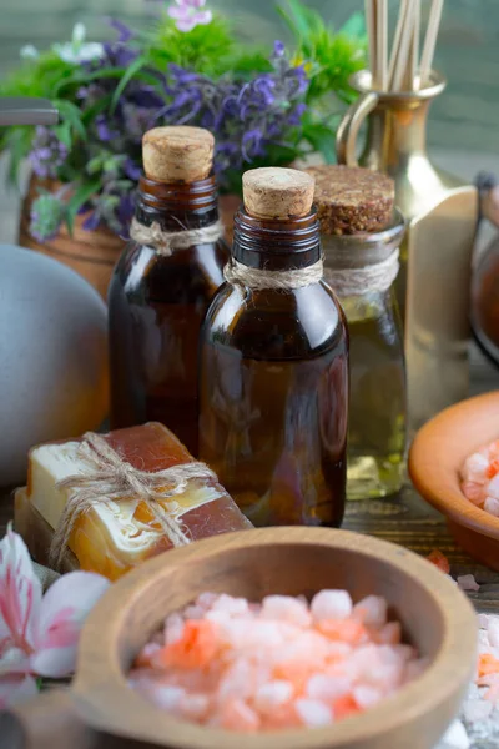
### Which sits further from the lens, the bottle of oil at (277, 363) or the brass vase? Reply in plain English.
Of the brass vase and the bottle of oil at (277, 363), the one with the larger depth is the brass vase.

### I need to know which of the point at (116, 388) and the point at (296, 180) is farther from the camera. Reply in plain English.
For the point at (116, 388) versus the point at (296, 180), the deeper object is the point at (116, 388).

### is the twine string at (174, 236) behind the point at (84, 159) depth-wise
No.

